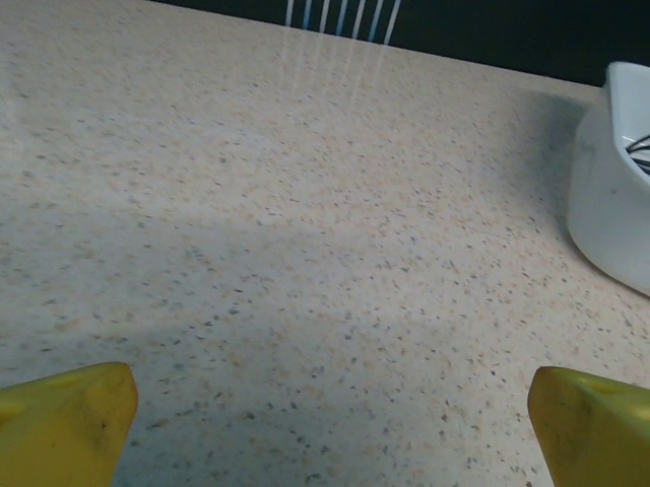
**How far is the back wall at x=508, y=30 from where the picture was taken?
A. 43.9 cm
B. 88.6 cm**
A

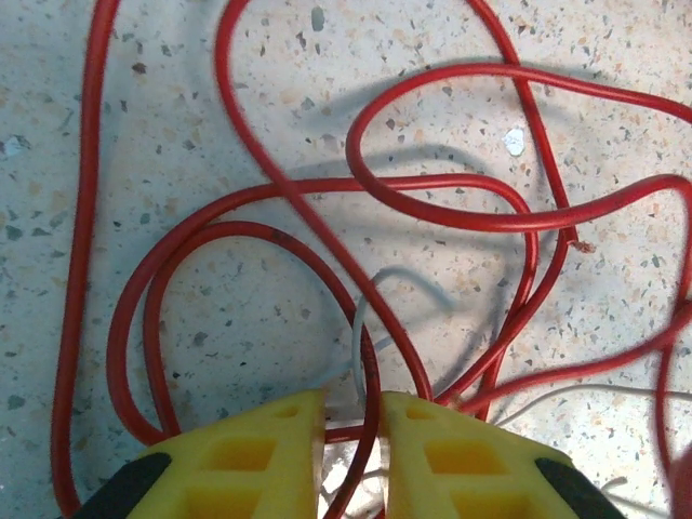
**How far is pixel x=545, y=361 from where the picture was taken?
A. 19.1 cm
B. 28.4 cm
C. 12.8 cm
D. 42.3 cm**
C

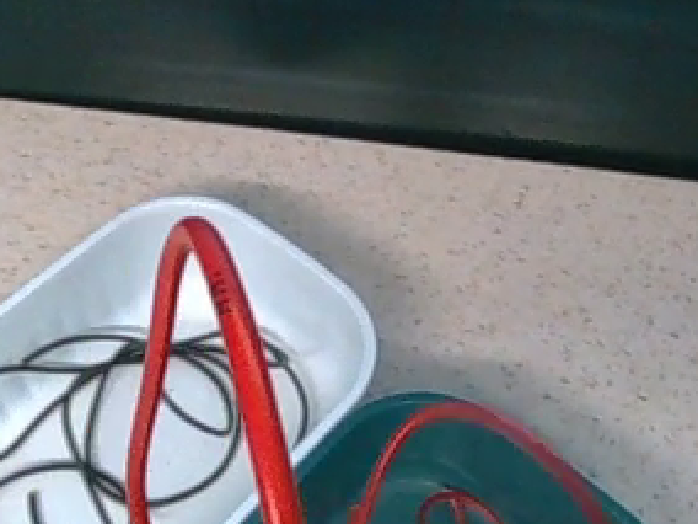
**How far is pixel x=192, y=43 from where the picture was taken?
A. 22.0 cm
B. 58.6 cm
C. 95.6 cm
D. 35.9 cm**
B

